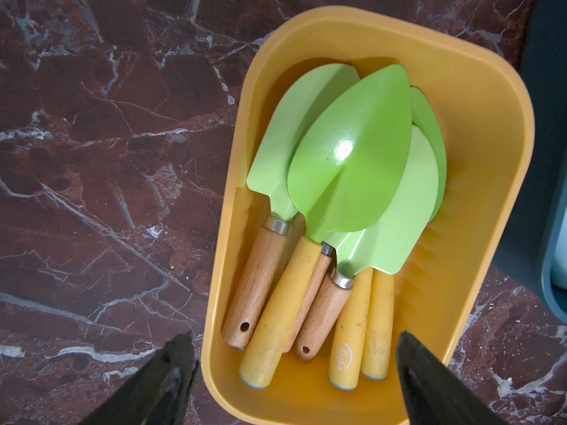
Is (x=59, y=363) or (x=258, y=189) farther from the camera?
(x=59, y=363)

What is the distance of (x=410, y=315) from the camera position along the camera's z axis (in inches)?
7.40

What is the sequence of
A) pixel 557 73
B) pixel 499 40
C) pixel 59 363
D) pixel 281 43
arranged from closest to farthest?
1. pixel 281 43
2. pixel 557 73
3. pixel 499 40
4. pixel 59 363

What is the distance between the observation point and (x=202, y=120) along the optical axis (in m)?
0.189

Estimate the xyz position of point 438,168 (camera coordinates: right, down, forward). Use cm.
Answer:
(10.8, -2.9, 16.1)

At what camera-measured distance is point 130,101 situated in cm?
18.6

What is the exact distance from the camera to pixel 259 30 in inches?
6.88

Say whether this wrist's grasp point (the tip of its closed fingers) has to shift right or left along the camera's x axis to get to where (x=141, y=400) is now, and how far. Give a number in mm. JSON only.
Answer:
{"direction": "left", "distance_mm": 44}

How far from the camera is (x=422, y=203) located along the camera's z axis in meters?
0.164

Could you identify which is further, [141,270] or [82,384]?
[82,384]

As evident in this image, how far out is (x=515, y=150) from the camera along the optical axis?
0.133 meters

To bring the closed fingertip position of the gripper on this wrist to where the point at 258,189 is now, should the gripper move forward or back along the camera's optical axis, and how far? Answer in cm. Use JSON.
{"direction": "forward", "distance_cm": 6.3}

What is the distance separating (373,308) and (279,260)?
82 millimetres

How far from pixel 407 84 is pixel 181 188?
0.175 m

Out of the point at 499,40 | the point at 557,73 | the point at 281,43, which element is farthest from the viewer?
the point at 499,40

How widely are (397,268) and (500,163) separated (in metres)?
0.089

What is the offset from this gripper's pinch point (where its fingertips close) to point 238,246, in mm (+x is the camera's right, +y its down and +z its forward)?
(-34, -29, 66)

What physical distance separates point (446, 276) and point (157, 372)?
18.1cm

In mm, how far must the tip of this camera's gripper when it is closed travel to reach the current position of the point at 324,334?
105

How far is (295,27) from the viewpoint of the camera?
11.6 centimetres

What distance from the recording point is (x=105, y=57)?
7.08 inches

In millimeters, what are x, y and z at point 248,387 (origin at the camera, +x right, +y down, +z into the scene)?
(-25, 120, 176)

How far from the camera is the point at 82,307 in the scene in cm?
22.4

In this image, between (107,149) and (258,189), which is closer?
(258,189)

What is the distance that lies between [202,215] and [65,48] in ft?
0.483

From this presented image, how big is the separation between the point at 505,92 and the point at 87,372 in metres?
0.388

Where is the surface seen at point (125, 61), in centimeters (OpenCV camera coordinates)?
(-11.6, -10.5, 18.0)
